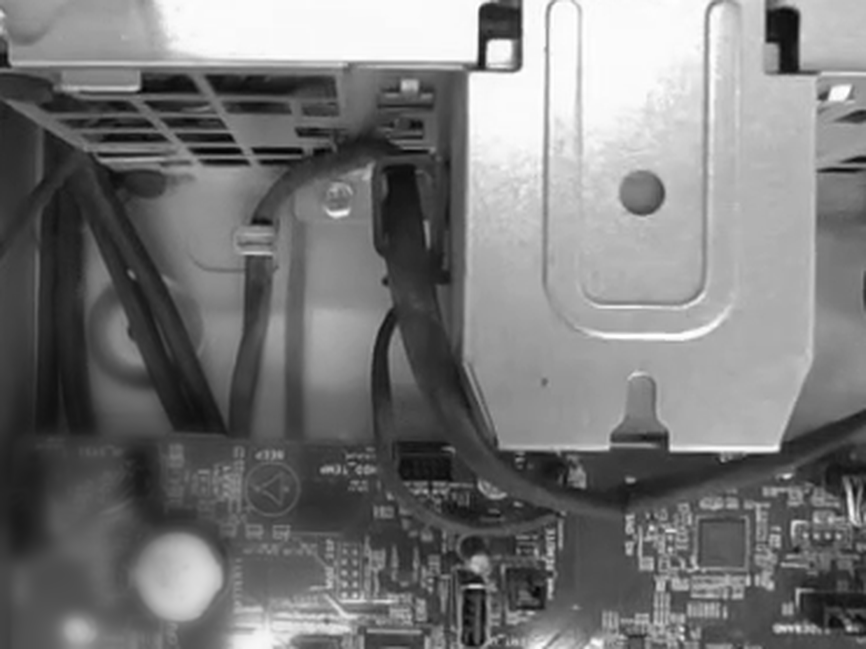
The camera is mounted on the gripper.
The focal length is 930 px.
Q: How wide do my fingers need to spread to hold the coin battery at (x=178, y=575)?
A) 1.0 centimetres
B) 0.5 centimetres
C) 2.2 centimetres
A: C
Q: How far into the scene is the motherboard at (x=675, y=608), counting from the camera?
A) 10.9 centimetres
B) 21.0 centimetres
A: B
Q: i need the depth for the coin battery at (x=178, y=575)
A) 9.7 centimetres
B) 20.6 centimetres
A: B
